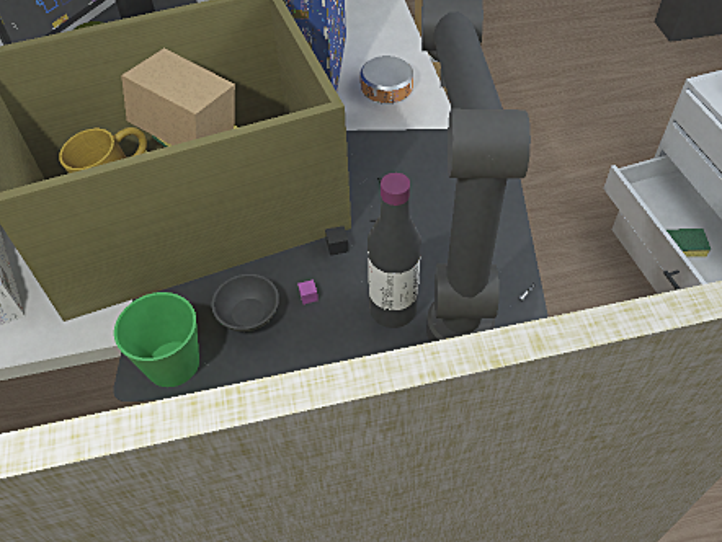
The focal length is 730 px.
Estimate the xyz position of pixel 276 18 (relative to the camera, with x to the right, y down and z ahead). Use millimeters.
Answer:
(-111, -336, 963)

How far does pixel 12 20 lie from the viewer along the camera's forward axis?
1047 mm

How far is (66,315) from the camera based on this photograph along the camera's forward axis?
0.920 m

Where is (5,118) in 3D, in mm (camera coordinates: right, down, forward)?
(-436, -189, 921)

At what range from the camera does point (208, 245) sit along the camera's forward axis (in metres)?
0.919

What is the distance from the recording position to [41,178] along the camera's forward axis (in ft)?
3.395

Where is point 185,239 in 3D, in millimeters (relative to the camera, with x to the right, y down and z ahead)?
(-211, -40, 895)

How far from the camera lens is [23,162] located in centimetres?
94.3

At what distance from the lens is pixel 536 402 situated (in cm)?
37.7

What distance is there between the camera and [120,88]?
99.1 centimetres

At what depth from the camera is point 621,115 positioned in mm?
2414

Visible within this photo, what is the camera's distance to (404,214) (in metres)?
0.760
